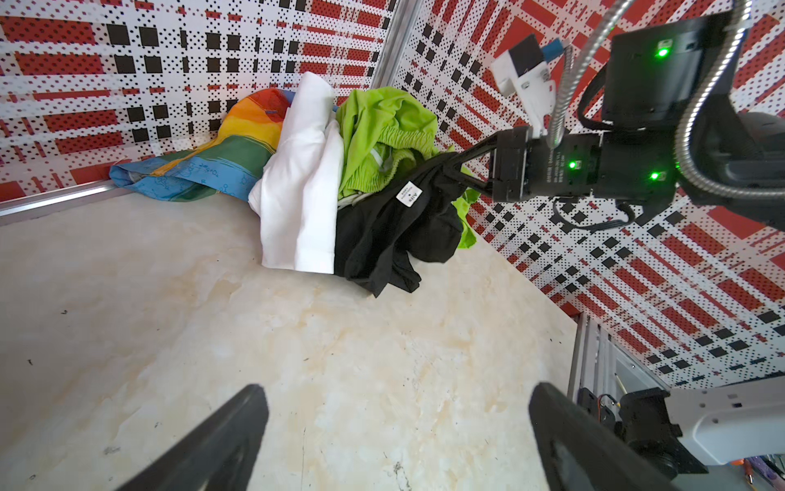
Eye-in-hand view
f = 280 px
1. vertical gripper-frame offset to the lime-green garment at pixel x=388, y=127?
5.0 cm up
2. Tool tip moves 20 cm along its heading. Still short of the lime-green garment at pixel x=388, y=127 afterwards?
Yep
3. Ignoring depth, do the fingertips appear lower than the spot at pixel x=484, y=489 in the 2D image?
Nope
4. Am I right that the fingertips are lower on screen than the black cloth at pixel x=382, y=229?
Yep
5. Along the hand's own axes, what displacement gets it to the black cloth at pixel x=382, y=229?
1.6 cm left, then 7.1 cm down, then 29.5 cm forward
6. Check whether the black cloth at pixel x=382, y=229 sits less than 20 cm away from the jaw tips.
Nope
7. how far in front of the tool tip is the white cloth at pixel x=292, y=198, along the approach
About 29.5 cm
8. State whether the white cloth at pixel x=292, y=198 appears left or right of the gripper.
Left
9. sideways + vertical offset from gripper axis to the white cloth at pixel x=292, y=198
13.6 cm left, then 2.8 cm down
